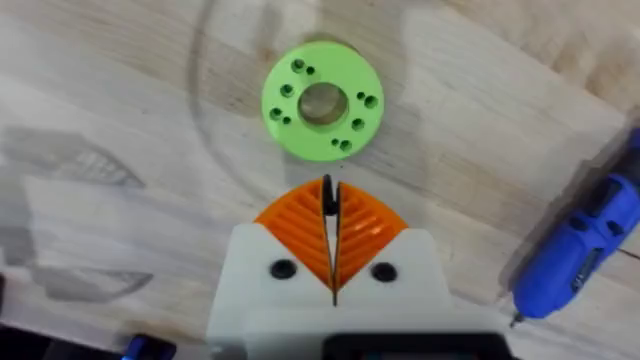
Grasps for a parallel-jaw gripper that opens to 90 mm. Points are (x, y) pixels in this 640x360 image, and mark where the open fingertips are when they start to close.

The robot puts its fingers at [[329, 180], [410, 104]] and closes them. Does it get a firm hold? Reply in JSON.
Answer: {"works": false, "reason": "slips"}

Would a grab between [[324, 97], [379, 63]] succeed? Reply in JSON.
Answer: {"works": true}

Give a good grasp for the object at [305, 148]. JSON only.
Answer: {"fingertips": [[321, 103], [389, 78]]}

